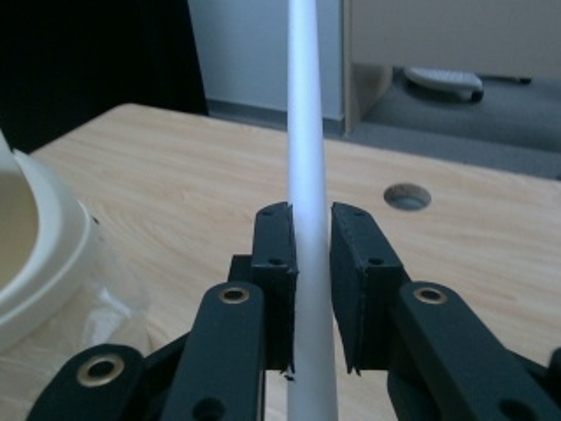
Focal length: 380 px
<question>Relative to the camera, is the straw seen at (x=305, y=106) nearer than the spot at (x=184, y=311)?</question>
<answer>Yes</answer>
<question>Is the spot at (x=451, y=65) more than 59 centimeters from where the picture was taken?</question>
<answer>Yes</answer>
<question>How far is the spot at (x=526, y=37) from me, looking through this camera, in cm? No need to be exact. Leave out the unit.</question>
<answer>117</answer>
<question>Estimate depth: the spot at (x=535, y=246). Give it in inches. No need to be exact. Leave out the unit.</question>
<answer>13</answer>
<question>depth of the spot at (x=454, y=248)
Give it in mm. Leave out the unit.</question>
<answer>345</answer>
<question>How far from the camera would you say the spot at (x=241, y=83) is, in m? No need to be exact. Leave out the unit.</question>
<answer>1.83</answer>
